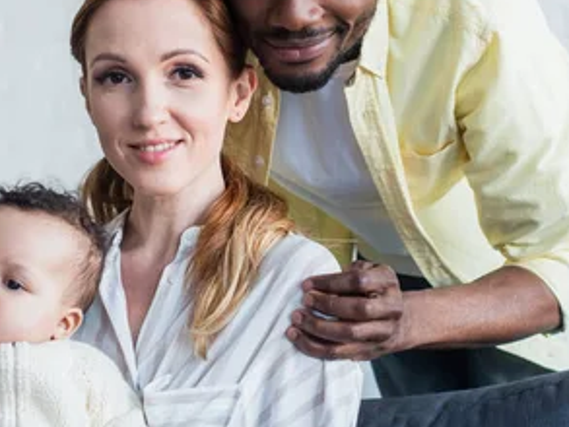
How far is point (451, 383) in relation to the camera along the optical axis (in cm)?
223

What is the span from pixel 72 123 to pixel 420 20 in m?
2.48

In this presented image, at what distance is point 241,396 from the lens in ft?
4.83

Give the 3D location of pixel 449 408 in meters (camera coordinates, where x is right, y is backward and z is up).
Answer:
(0.20, -1.72, -0.24)

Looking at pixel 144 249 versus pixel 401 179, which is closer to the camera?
pixel 144 249

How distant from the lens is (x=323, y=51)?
169 centimetres

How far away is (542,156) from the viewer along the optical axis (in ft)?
6.21

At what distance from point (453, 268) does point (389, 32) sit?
0.40 meters

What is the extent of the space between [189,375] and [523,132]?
633mm

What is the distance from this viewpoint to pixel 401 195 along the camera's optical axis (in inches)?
77.9

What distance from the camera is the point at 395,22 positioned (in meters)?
1.92

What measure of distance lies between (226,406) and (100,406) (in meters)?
0.13

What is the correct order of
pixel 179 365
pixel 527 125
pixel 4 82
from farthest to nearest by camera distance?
pixel 4 82 → pixel 527 125 → pixel 179 365

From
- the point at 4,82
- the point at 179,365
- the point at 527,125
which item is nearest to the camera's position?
the point at 179,365

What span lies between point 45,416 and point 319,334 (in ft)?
0.98

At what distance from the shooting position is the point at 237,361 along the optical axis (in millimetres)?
1494

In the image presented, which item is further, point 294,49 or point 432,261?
point 432,261

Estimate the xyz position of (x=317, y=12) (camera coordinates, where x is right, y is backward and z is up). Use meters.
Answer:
(0.04, -1.65, 0.24)

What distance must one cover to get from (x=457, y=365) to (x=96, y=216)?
0.70 m

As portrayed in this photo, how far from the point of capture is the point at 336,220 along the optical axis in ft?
7.12

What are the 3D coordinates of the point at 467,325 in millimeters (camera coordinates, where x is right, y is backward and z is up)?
(227, -1726, -139)

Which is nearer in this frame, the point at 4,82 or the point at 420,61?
the point at 420,61

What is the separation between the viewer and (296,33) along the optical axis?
164 centimetres
